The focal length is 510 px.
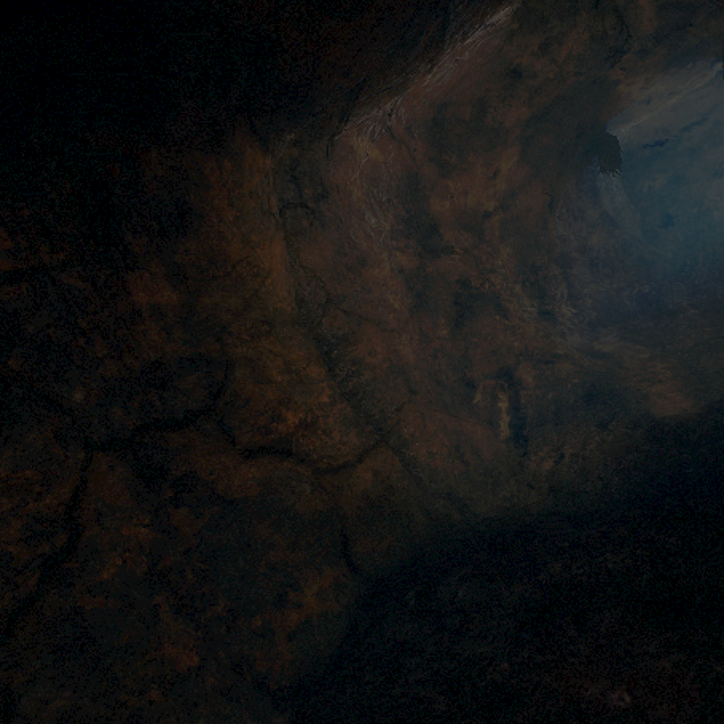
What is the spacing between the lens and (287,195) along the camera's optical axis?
619 cm

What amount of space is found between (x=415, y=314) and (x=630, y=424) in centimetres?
301

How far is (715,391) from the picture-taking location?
6.34m

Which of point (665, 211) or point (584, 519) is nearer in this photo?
point (584, 519)

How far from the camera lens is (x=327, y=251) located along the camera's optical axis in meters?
6.54

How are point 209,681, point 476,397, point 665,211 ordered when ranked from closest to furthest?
point 209,681 → point 476,397 → point 665,211

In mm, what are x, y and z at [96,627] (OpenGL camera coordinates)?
(-1862, -1861, -3381)

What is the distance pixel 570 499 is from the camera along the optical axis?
5.24m

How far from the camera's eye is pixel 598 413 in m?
7.31

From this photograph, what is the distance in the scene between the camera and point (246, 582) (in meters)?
4.33

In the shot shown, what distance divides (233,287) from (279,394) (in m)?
1.21

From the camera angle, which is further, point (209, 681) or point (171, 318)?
point (171, 318)

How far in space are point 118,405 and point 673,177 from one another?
25.4m

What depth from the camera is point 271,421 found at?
4.90 meters

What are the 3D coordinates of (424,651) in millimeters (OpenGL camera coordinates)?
(470, -2199, -3830)

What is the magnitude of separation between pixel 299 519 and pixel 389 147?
5.15 metres

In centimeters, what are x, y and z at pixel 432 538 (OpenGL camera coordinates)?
(70, -177, -511)

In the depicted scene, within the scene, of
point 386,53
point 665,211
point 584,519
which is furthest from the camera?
point 665,211

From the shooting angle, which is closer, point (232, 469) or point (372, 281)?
point (232, 469)

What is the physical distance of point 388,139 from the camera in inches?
281

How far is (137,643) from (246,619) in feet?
3.22

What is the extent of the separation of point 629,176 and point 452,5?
17827mm

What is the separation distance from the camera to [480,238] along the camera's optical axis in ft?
30.0
